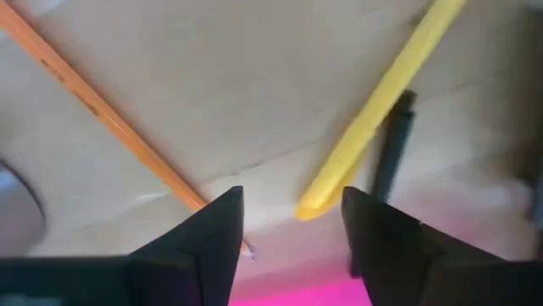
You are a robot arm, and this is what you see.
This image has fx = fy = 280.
To bring the orange pencil at (101, 110) into the middle of the view after focusing on the yellow pen at (383, 93), should I tell the operator to pan right or left?
left

If a strip of tape covers one side edge of the picture far enough to hide the yellow pen at (383, 93) but not the orange pencil at (101, 110), which edge is it on: right or left?
right

Pushed sideways the long way to the frame's border, which border does the black pen at (392, 153) hit, right or left?
left

Rejecting the object shown higher in the frame, which of the black pen at (392, 153) or the yellow pen at (383, 93) would be chosen?
the black pen

